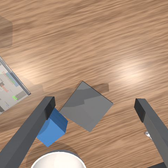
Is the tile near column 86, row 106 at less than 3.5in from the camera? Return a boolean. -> false
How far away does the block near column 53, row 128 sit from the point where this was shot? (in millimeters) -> about 186mm
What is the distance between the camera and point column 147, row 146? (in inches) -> about 9.5in
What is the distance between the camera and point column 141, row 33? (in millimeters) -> about 194mm
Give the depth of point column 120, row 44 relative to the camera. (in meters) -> about 0.198m
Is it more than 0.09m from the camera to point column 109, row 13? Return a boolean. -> true
